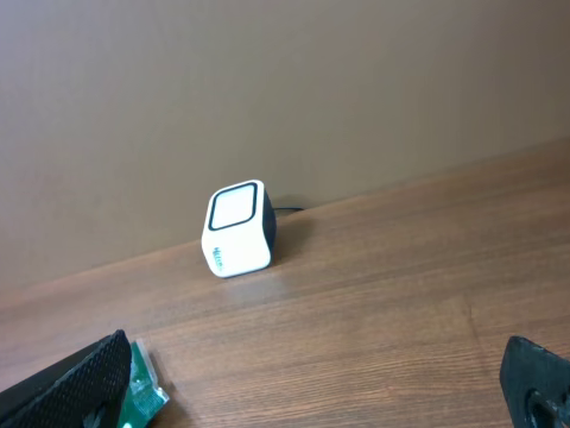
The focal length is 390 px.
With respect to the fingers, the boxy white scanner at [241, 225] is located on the left.
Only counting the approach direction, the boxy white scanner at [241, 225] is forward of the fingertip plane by 15in.
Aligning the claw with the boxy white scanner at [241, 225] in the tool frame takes 4in left and 6in down.
